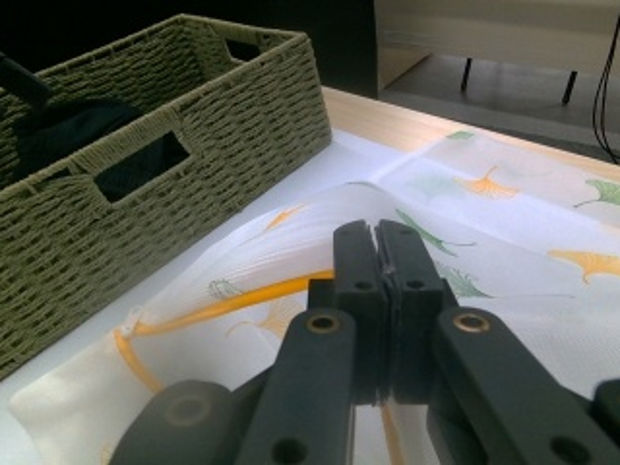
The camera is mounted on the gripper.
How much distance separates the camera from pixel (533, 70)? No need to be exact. About 171 centimeters
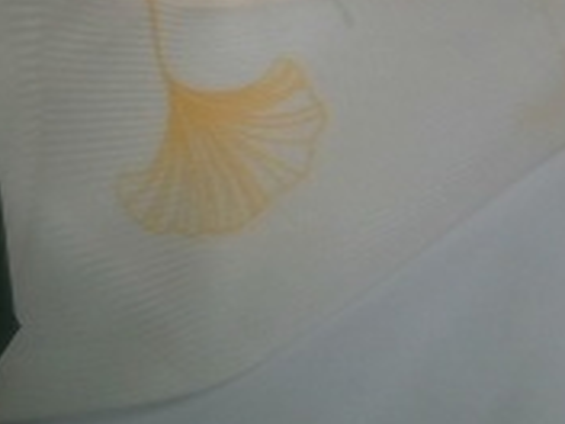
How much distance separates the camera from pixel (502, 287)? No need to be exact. About 16 centimeters
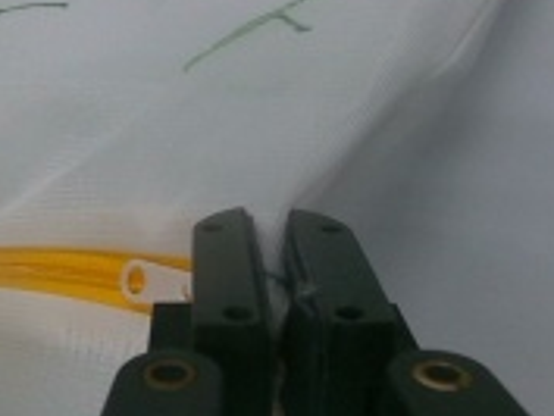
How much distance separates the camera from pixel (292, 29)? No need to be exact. About 21 centimeters
